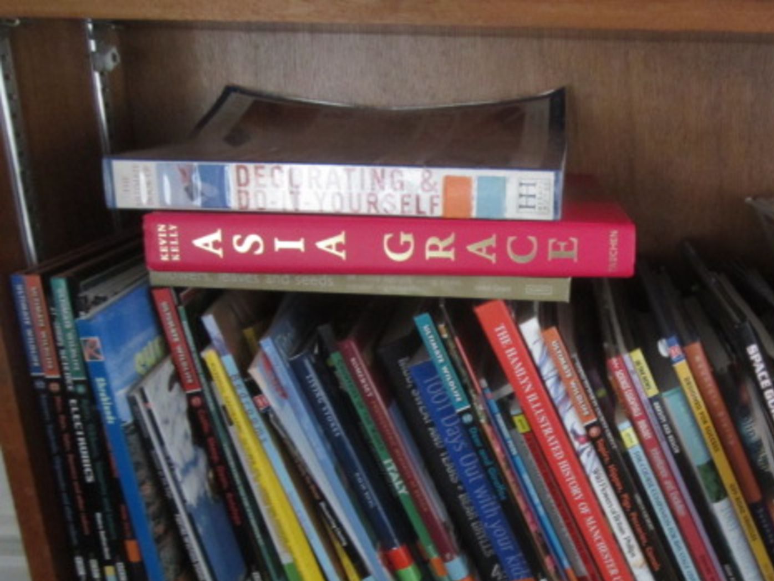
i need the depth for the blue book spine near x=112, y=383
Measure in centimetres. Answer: I'd estimate 87.8cm.
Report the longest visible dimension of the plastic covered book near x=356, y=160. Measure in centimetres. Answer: close to 30.5cm
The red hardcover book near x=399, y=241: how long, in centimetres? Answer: Probably 32.2cm.
